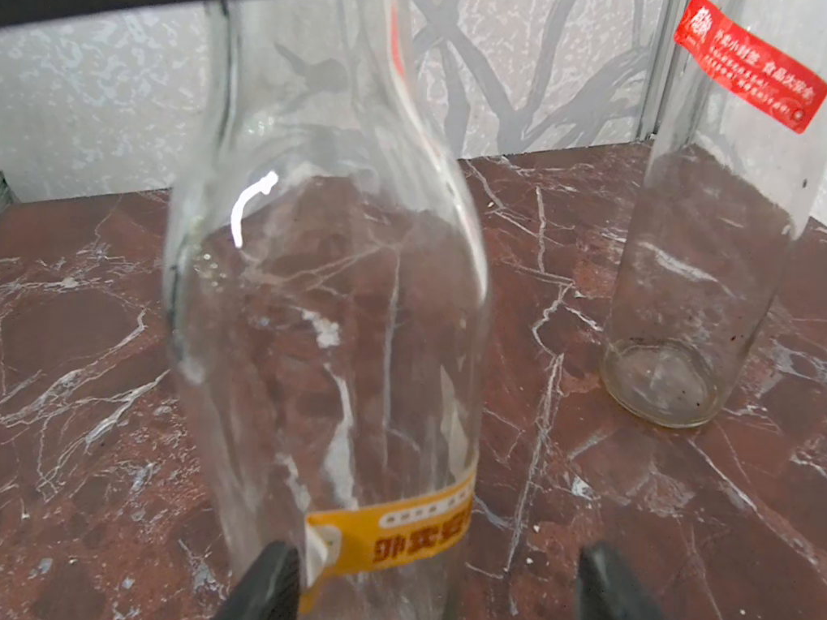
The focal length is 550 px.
**Question:** Please tell me the depth of the bottle at pixel column 737, row 158 as seen from the camera. Report lengths in cm.
**Answer:** The bottle at pixel column 737, row 158 sits about 23.4 cm away.

**Question:** How far does the camera sit from the label at pixel column 747, row 67, in cm?
**Answer:** Roughly 21.9 cm.

**Question:** I'd like to know the distance between the label at pixel column 747, row 67 and the bottle at pixel column 737, row 158. Report lengths in cm.
**Answer:** Best guess: 3.5 cm.

**Question:** Looking at this picture, how long is the label at pixel column 747, row 67, in cm?
**Answer:** Around 6.8 cm long.

